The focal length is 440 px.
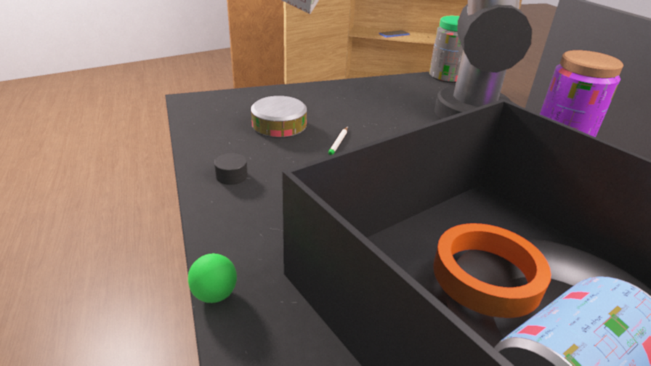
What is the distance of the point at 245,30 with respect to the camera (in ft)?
8.74

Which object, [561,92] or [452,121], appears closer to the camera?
[452,121]

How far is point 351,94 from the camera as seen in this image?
0.82 meters

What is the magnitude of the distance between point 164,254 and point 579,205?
146.7 cm

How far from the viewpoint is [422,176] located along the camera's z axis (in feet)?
1.60

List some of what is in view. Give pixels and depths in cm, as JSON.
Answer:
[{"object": "cylinder", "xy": [231, 168], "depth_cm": 54.7}, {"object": "ball", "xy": [212, 278], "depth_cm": 37.7}, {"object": "jar", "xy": [446, 51], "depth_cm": 85.5}]

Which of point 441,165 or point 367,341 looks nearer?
point 367,341

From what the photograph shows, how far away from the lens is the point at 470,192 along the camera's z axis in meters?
0.56

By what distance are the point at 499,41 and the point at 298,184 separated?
17.52 inches

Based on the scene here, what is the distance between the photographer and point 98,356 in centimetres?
127.5

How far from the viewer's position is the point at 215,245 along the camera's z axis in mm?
464

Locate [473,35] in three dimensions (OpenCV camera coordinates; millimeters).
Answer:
(214, -213, 639)

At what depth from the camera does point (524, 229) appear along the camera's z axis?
50.3 centimetres

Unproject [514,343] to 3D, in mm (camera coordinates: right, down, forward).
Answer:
(121, 104, 285)

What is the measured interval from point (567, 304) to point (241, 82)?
2.72 meters

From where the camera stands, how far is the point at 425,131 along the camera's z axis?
45.0 centimetres

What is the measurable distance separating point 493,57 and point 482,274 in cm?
36.7

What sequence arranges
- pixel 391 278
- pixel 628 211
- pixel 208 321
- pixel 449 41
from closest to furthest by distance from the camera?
pixel 391 278, pixel 208 321, pixel 628 211, pixel 449 41
